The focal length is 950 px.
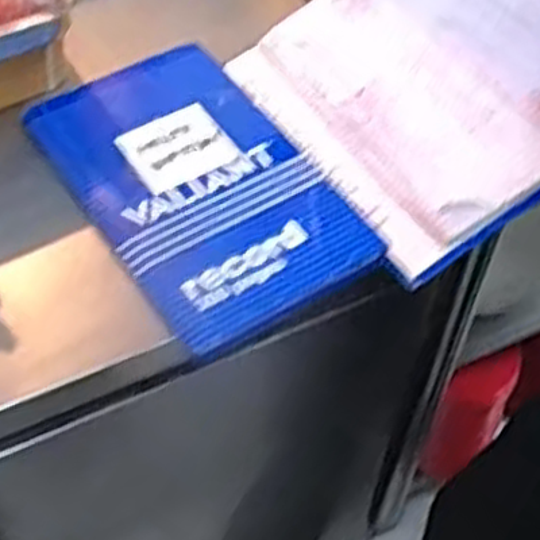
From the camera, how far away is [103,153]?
0.778 m

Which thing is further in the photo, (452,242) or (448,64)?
(448,64)

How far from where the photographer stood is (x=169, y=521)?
1.118 metres

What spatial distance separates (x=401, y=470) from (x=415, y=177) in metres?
0.642

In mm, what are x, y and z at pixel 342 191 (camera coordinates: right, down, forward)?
(58, -65, 773)

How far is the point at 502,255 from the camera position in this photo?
112.4 cm

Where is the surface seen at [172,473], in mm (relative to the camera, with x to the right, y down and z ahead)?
(-106, 218, 1019)

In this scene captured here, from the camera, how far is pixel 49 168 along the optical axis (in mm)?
774

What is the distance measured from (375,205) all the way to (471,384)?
534 mm

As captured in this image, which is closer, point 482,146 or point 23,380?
point 23,380

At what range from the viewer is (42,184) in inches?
30.16

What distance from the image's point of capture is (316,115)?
0.827 metres

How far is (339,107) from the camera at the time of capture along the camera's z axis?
82.0cm

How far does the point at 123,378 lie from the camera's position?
2.317 feet

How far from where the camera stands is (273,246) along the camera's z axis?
0.730m

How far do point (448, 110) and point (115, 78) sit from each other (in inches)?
11.54

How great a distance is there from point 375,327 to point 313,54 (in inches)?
11.02

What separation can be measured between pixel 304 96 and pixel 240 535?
62.6 cm

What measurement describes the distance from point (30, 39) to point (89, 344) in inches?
9.81

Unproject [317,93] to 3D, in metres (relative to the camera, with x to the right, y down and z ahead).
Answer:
(0.042, -0.155, 0.832)
